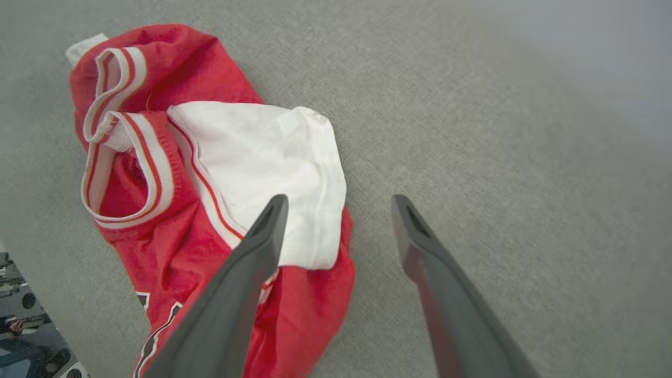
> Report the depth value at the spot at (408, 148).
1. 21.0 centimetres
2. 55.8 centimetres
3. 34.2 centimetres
1.
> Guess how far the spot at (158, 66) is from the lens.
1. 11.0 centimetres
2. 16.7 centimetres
2.
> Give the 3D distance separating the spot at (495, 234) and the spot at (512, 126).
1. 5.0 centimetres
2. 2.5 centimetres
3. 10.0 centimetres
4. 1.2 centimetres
3.
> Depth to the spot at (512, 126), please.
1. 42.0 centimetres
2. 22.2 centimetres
2.
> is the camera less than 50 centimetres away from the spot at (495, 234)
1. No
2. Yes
2.
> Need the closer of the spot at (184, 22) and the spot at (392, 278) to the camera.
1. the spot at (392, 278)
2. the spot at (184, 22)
1.
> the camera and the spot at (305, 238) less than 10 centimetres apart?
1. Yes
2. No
2.
